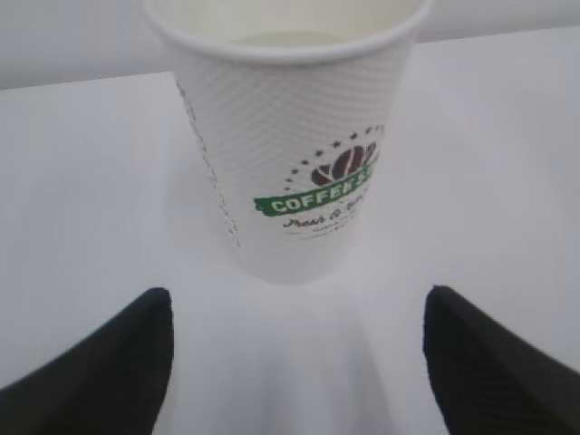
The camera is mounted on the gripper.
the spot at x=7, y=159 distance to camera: 0.266m
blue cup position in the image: no blue cup in this image
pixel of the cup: x=291, y=154
